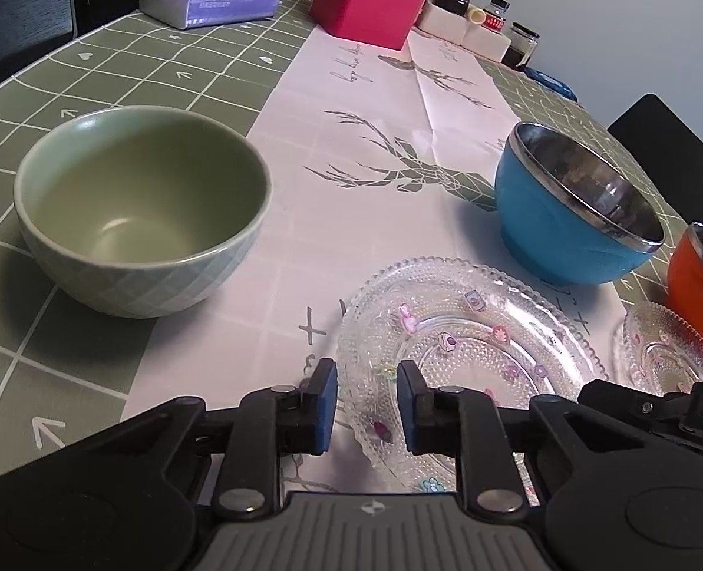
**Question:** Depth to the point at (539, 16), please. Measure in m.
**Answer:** 0.776 m.

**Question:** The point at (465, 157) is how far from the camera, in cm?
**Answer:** 36.2 cm.

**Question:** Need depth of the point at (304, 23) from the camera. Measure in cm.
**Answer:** 52.1 cm.

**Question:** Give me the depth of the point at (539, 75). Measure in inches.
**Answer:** 32.7 in.

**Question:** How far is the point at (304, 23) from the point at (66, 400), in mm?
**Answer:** 561 mm.

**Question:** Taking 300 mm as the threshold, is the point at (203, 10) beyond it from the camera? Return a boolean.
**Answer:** True

